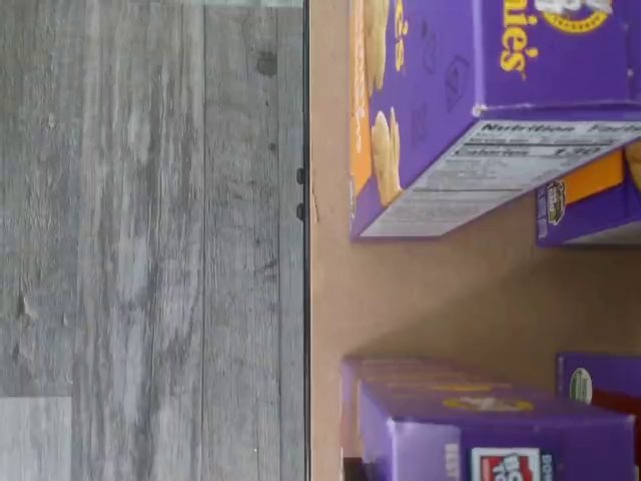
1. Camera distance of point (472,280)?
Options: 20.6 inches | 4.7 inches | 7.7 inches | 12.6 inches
12.6 inches
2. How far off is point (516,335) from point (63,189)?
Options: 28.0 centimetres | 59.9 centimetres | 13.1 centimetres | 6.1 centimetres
28.0 centimetres
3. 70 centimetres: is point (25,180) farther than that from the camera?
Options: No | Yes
No
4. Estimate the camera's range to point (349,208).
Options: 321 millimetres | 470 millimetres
321 millimetres
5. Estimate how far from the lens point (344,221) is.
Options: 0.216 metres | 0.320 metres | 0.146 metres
0.320 metres
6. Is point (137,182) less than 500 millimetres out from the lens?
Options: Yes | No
Yes
